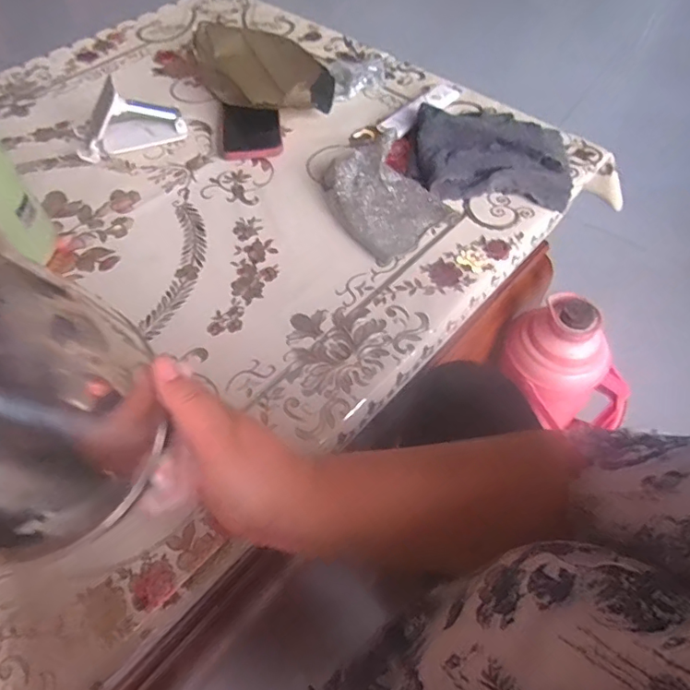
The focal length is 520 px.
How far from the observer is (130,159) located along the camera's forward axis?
0.674 m

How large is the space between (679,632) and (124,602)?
13.71 inches

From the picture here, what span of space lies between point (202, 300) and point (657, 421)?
1.506 meters

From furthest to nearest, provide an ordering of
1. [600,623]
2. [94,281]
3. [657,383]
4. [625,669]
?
[657,383], [94,281], [600,623], [625,669]

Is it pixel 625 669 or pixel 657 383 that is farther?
pixel 657 383

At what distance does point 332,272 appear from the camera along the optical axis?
1.846 ft

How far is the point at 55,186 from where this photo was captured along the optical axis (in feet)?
2.112

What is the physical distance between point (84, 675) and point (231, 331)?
0.975ft

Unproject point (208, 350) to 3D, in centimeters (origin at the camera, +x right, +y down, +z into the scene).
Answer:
(-13.3, 0.6, 50.5)

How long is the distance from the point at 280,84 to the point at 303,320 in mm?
349

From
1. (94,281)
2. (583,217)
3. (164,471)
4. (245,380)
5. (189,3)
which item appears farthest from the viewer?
(583,217)

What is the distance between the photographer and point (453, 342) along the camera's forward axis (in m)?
0.743

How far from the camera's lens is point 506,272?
1.987 ft

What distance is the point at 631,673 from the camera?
0.651ft

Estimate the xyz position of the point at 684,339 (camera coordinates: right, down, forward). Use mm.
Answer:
(892, -16, 1363)

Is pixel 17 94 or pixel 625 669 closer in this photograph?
pixel 625 669

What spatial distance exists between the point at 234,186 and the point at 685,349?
4.246 feet

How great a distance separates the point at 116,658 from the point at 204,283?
0.342 meters

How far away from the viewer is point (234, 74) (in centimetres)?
70.6

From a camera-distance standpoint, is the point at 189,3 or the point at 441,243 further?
the point at 189,3

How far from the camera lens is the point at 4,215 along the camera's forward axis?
0.514 metres

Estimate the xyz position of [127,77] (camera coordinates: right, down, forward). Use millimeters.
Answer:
(-331, -407, 789)

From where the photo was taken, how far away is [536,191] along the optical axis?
630 millimetres
